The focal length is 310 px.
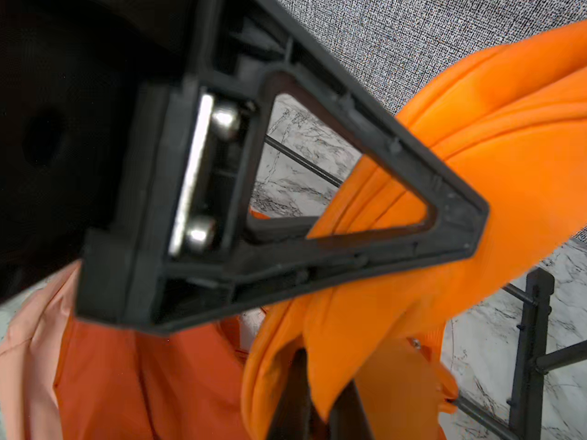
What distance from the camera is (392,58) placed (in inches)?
22.74

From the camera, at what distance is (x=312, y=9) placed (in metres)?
0.615

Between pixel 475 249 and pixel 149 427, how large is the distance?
0.282 m

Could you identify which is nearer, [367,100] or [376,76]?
[367,100]

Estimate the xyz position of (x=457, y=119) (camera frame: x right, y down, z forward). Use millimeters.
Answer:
(45, -26, 79)

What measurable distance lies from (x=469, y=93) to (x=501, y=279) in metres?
0.050

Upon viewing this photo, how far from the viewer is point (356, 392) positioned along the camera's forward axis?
0.078 meters

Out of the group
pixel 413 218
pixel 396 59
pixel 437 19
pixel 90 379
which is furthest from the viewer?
pixel 396 59

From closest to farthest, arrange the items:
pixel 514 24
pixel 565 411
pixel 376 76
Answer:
pixel 565 411 < pixel 514 24 < pixel 376 76

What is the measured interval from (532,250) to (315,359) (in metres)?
0.065

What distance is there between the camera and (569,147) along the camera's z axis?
2.88 inches

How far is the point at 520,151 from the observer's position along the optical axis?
0.075m

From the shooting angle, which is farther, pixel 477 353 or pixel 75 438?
pixel 477 353

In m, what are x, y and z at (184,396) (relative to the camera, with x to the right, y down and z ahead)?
(-0.093, 0.142, 0.294)

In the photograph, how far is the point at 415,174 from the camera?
2.70 inches

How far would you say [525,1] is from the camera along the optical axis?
16.19 inches

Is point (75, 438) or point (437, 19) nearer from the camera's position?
point (75, 438)

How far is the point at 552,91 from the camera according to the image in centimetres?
7.3

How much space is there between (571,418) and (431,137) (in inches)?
19.86

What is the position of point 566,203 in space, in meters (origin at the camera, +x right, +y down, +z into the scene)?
(0.073, -0.004, 0.076)

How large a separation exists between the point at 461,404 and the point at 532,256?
379 millimetres

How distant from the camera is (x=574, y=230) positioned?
77 mm

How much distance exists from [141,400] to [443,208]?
0.288 metres
